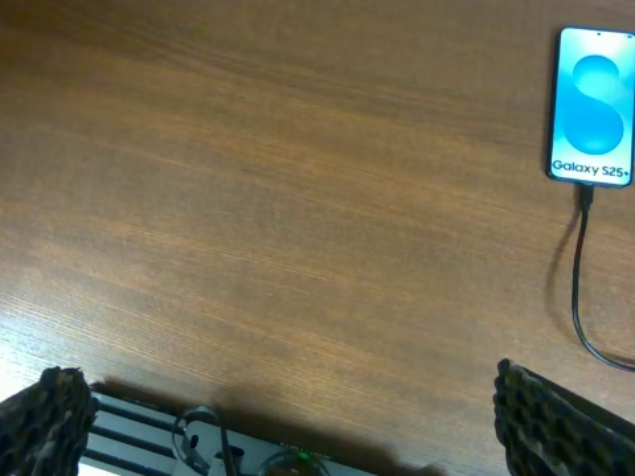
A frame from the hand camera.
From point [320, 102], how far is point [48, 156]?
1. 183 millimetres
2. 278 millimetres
2
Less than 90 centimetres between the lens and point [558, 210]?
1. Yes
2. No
1
